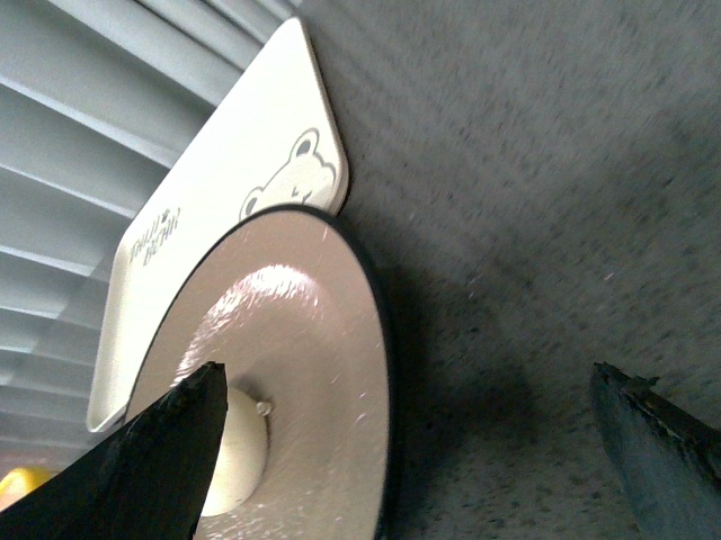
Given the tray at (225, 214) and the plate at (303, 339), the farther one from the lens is the tray.
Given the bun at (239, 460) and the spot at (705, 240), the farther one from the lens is the bun at (239, 460).
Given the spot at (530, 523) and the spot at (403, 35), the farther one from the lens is the spot at (403, 35).
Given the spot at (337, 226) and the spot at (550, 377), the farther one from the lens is the spot at (337, 226).
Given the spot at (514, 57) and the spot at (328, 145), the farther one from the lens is the spot at (328, 145).
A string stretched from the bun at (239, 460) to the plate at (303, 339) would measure 0.060 m.
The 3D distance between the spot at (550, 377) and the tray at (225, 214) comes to 0.307 m.
